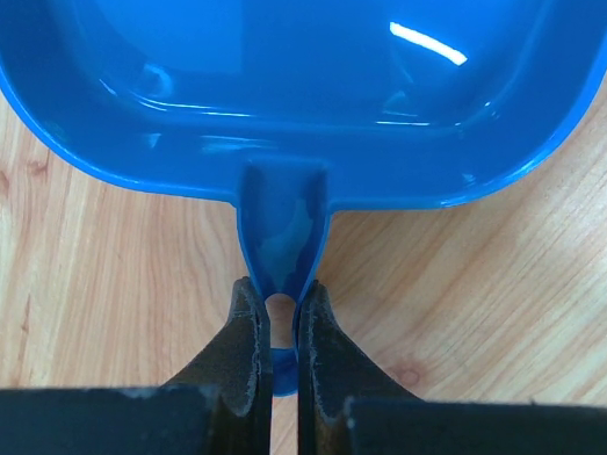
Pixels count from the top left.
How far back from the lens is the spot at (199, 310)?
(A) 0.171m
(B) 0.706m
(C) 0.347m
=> A
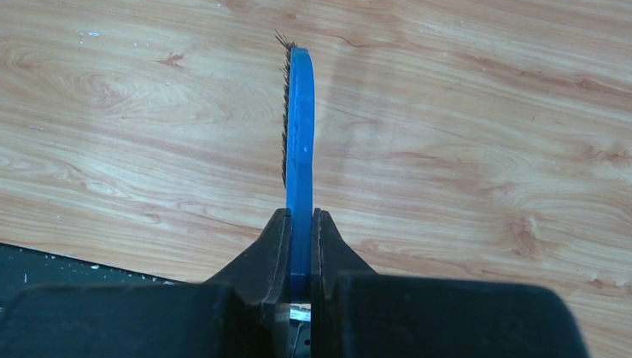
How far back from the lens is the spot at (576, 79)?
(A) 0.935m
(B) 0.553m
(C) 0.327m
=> C
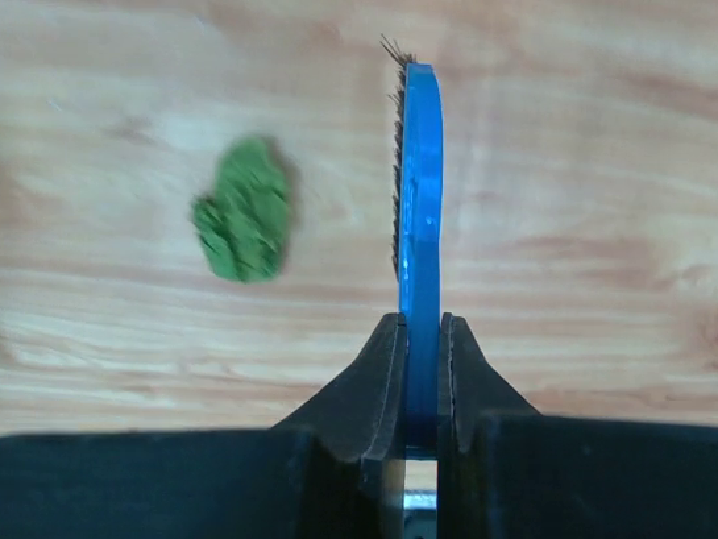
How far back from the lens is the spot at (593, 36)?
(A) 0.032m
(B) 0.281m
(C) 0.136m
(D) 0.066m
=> B
